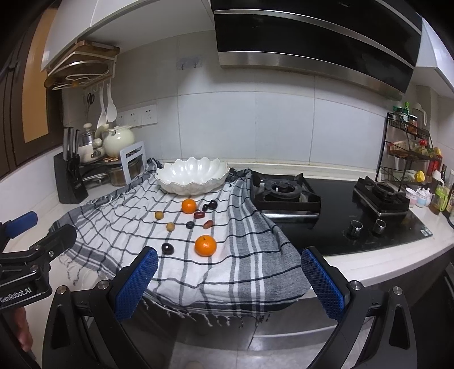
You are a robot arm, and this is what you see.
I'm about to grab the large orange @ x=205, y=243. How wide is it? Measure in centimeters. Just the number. 4.5
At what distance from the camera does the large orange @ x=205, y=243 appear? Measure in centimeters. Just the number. 34.5
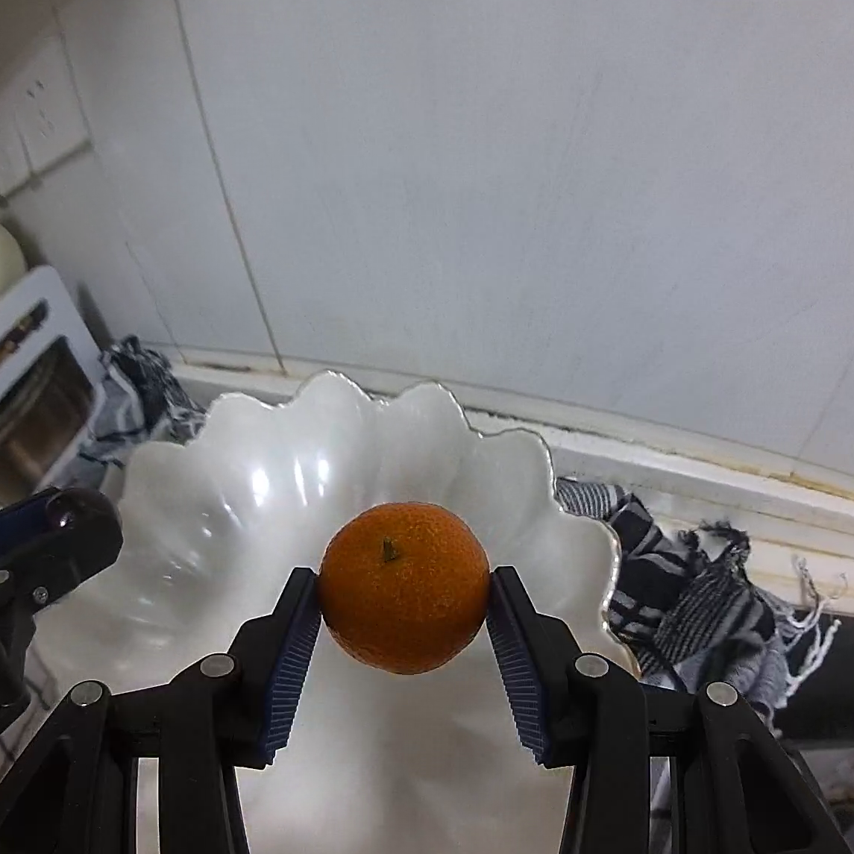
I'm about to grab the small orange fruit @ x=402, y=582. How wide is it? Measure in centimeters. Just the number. 4.2
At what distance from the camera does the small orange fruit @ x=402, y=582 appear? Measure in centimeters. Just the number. 10.3
